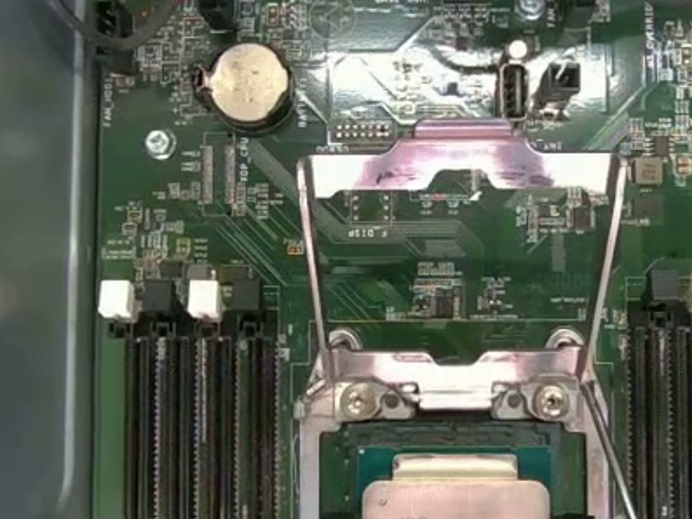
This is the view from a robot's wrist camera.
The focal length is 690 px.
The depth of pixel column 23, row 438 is 155 millimeters.
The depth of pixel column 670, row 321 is 158 millimeters.
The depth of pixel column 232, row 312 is 165 millimeters.
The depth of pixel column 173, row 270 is 179 millimeters.
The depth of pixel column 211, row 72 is 177 millimeters.
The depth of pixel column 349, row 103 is 178 millimeters.
